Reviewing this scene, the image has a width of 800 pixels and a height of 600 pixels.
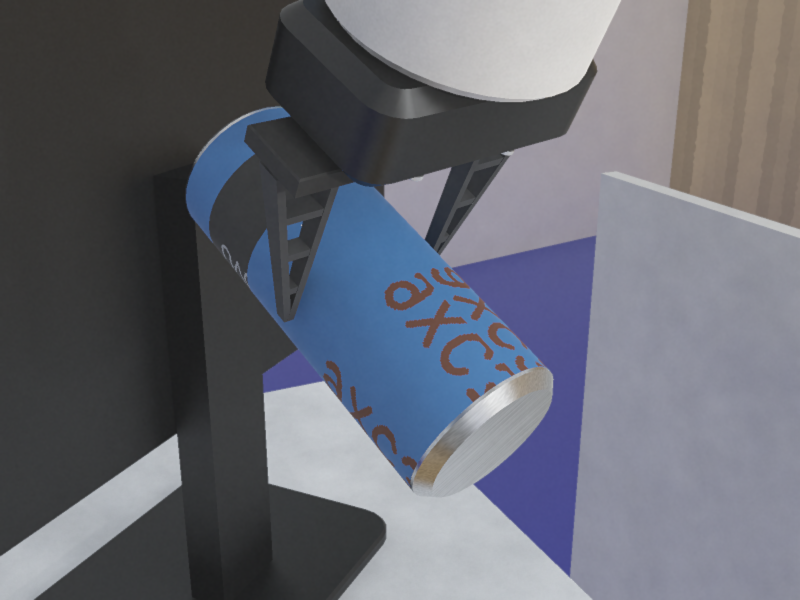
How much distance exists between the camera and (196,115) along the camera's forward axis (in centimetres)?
52.5

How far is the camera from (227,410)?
550mm

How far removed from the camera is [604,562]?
1.096m

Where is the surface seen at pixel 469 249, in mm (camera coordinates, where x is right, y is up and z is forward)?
(281, 204, 3794)

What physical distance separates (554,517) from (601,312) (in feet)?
3.873

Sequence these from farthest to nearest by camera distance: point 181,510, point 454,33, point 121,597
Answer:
point 181,510 > point 121,597 > point 454,33

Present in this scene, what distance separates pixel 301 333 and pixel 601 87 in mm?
3884

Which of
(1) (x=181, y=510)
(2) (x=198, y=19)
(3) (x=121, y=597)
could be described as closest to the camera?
(2) (x=198, y=19)

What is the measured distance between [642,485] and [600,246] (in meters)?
0.261

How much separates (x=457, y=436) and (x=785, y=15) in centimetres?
398.7

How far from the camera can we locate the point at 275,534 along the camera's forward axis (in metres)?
0.654

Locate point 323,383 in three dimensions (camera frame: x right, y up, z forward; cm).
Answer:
(-7.4, -8.1, 90.7)

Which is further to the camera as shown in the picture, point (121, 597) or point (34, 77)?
point (121, 597)

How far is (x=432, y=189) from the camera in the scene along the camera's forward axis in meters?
3.597

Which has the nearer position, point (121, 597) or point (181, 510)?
point (121, 597)

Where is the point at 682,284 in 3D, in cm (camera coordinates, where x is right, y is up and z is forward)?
(27.2, 1.5, 90.4)

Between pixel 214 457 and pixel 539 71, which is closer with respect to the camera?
pixel 539 71

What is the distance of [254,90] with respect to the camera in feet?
1.878

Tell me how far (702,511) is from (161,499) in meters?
0.529

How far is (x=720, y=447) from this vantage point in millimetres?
890

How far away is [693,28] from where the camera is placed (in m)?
4.113

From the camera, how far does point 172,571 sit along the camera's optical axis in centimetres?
61.5

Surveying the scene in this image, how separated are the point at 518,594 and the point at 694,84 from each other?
3.936m
